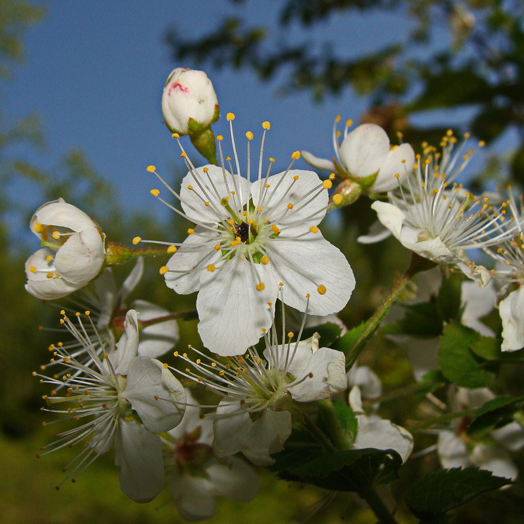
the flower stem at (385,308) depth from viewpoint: 6 cm.
